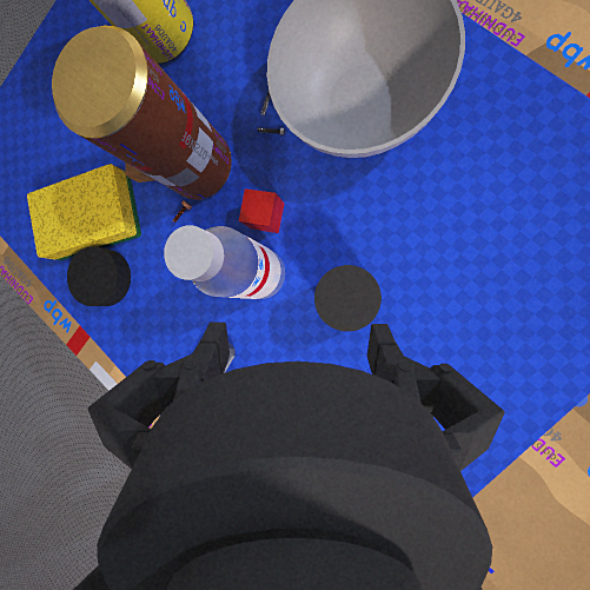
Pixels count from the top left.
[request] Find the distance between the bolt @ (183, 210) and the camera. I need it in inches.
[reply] 12.1 in from the camera.
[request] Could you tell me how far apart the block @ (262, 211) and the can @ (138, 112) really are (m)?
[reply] Approximately 0.105 m.
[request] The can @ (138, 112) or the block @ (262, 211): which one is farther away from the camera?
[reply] Farther: the block
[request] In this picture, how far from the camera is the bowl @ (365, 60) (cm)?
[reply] Maybe 27.3 cm.
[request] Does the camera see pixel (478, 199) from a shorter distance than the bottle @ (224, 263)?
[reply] No
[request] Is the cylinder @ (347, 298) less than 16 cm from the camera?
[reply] No
